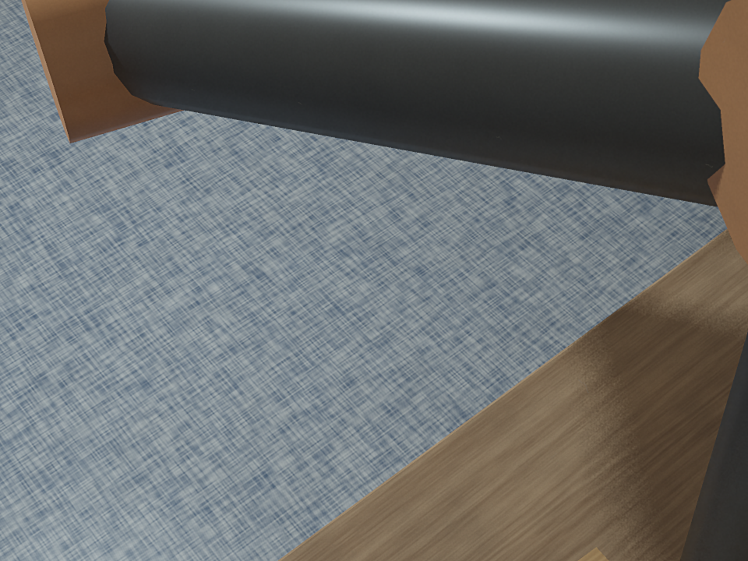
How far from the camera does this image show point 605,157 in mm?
324

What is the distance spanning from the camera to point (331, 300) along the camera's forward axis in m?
1.762

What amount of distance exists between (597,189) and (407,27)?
1.549m

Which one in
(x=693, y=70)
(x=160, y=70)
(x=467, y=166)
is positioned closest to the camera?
(x=693, y=70)

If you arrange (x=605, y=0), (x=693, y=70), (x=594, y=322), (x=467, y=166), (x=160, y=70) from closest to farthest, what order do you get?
(x=693, y=70)
(x=605, y=0)
(x=160, y=70)
(x=594, y=322)
(x=467, y=166)

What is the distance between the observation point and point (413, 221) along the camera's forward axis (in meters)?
1.850

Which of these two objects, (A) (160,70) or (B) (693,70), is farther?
(A) (160,70)

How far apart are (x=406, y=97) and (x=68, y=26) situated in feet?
0.658

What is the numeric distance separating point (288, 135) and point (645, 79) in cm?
168.2

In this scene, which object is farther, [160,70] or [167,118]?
[167,118]

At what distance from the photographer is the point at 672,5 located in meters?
0.304

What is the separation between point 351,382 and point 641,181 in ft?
4.488

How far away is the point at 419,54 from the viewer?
36.7 cm

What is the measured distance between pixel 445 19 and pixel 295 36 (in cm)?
7.1

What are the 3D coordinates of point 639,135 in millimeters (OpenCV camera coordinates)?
(67, -36, 310)

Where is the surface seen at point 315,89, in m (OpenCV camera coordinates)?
(-0.019, -0.064, 0.411)

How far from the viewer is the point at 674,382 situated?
0.731 m

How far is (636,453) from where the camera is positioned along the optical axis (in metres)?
0.702

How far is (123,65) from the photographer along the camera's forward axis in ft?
1.683

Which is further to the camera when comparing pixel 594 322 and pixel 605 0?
pixel 594 322

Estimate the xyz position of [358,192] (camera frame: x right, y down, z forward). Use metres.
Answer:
(-0.024, -0.136, 1.888)

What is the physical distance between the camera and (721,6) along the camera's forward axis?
293 millimetres

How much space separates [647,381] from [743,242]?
1.467 feet
